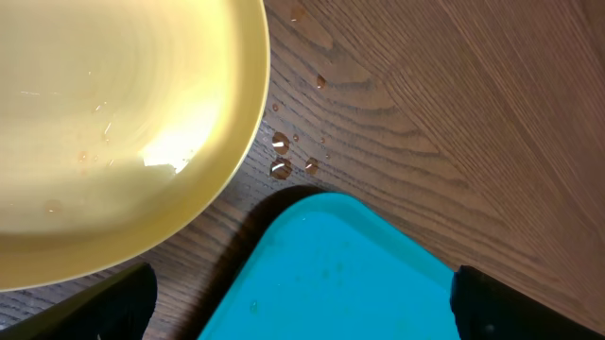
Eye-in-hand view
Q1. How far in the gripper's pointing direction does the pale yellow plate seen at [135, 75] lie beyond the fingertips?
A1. Looking down the gripper's axis, the fingertips are behind the pale yellow plate seen at [135, 75] by 7.9 cm.

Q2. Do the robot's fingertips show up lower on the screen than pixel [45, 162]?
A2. Yes.

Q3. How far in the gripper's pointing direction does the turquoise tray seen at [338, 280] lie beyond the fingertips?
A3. Looking down the gripper's axis, the fingertips are behind the turquoise tray seen at [338, 280] by 9.1 cm.

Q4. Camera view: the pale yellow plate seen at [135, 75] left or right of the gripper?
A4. To bring the tool in line with the pale yellow plate seen at [135, 75], nudge it left.

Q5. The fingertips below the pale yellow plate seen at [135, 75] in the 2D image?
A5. Yes.

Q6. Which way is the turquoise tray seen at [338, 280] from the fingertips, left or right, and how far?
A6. Measured left/right from the fingertips, the turquoise tray seen at [338, 280] sits 2.5 cm to the right.

